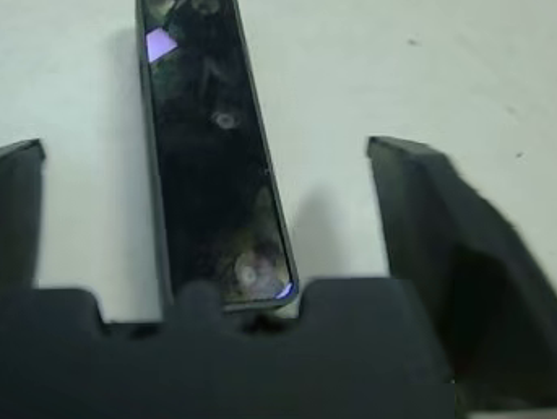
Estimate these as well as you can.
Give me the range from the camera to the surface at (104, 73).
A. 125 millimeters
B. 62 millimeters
A
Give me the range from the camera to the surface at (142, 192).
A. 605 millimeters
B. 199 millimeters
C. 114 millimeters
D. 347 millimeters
C
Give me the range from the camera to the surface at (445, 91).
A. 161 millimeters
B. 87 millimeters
A
